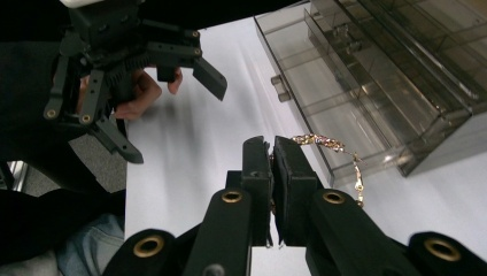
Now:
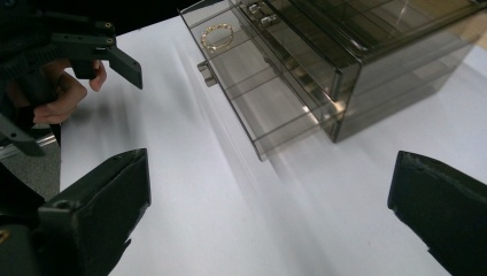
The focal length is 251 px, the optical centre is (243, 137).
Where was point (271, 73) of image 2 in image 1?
[340, 92]
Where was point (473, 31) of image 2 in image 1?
out of view
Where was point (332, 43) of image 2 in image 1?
[436, 84]
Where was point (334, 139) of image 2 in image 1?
[406, 174]
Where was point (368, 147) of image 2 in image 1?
[442, 187]
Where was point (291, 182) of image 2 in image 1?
hidden
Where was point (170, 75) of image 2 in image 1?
[235, 80]
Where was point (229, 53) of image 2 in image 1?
[296, 65]
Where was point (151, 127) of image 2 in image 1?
[215, 132]
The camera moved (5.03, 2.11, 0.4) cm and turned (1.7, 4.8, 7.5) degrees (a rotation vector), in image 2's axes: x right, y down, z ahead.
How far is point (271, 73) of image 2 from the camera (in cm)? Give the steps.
Same point in image 1: (340, 92)
Lens distortion: small
Corrected for the turn = (340, 92) rotated by (-1.7, -4.8, -7.5) degrees = (310, 90)
Shift in x = 310 − 271 = 39 px
Pixels from centre = 310 − 243 = 67 px
Depth = (focal length × move right − pixels from centre × move ahead) / shift = (251 × 5.03 − 67 × 0.4) / 39 = (1262.53 − 26.8) / 39 = 1235.73 / 39 = 31.7 cm
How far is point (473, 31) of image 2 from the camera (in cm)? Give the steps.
Same point in image 1: out of view, so can't triangulate
Estimated depth ≈ 20.1 cm
